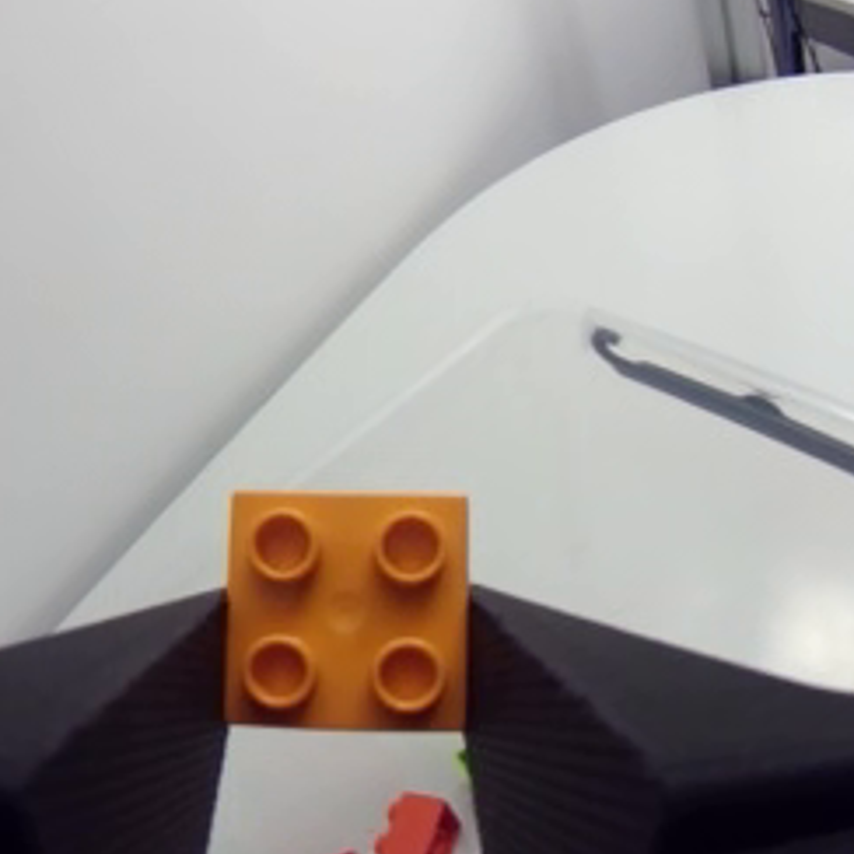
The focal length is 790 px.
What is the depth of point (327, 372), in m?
0.609
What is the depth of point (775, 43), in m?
1.207
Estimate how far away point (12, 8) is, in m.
0.417
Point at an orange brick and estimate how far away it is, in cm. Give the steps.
Location: (348, 561)
Edges: (344, 727), (349, 496)
Apparent size = sqrt((349 - 344)^2 + (727 - 496)^2) = 231 px
Physical size ≈ 3.0 cm
Distance from the camera = focal length * physical size / apparent size = 790 * 3.0 / 231 = 10.3 cm
